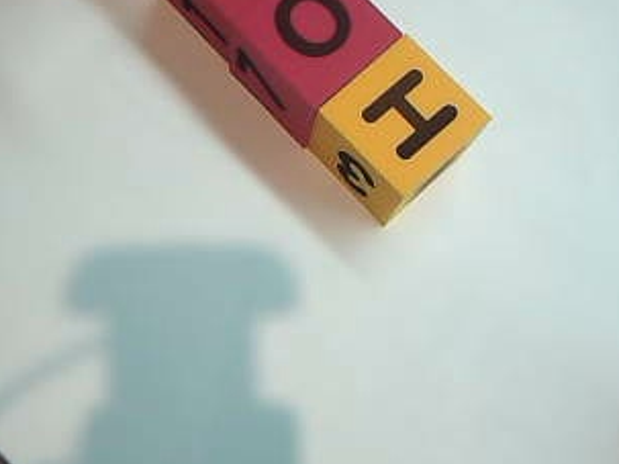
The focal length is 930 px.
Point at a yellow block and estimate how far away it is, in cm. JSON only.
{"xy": [401, 121], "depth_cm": 35.0}
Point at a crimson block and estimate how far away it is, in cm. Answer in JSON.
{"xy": [291, 27], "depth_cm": 35.8}
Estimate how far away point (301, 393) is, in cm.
38.8
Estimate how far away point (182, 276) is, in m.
0.399
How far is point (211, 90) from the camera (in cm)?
42.1
